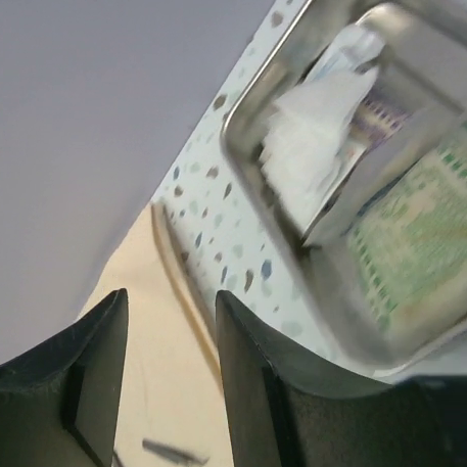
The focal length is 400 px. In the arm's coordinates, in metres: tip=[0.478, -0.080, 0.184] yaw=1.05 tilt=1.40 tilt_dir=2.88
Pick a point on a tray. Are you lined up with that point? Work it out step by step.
Tray: at (442, 46)
Going straight down, the gripper lands at: (365, 333)
Error right in the image ~ 0.063 m
Error up in the image ~ 0.169 m
Image right, in the arm's axes = (cos(yaw), sin(yaw)) = (cos(1.05), sin(1.05)) = (0.498, 0.867)
Image up, in the arm's axes = (-sin(yaw), cos(yaw)) = (-0.867, 0.498)
Move = error right * image right + error up * image up = 0.063 * (0.498, 0.867) + 0.169 * (-0.867, 0.498) = (-0.115, 0.139) m
New position = tip + move = (0.478, -0.080) + (-0.115, 0.139) = (0.363, 0.059) m
Distance to move = sqrt((-0.115)**2 + 0.139**2) = 0.180 m
Lined up (within 0.02 m)? 0.180 >= 0.02, so no
